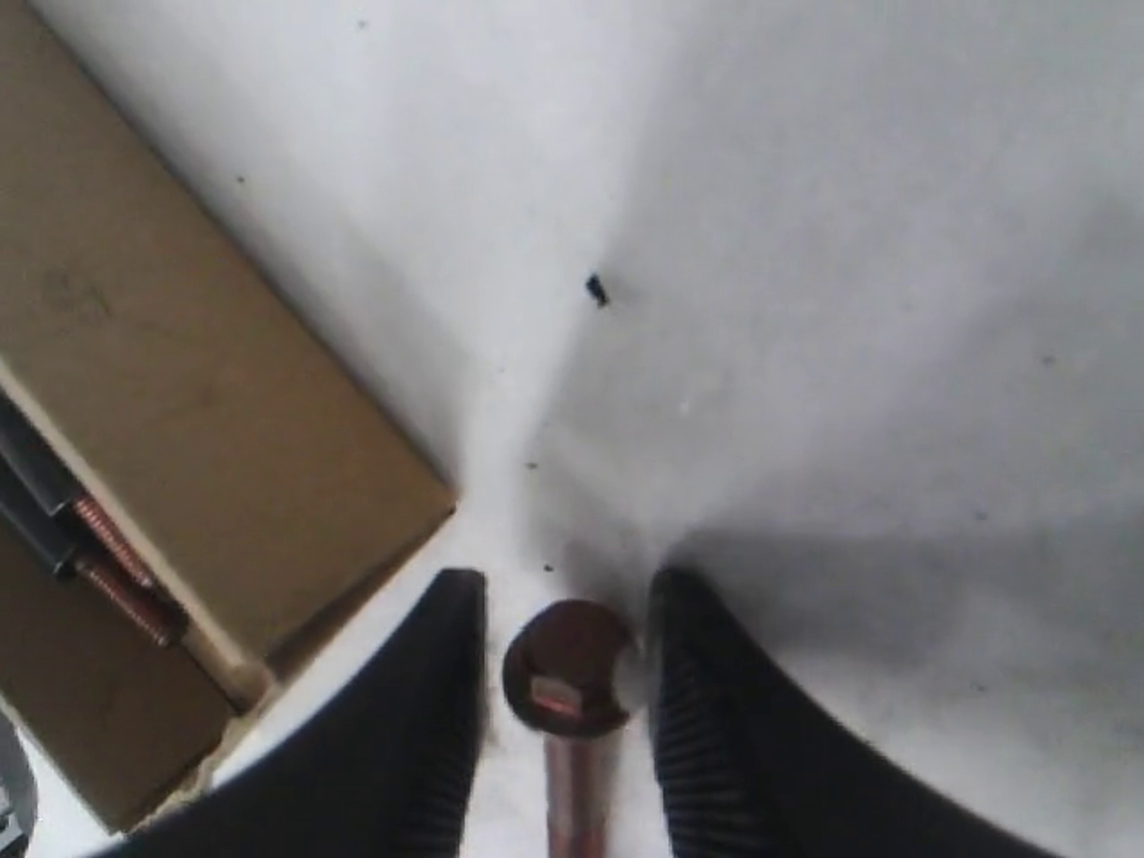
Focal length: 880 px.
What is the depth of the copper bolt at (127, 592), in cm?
22.5
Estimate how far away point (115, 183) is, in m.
0.137
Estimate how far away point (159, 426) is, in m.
0.120
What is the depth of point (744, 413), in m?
0.103
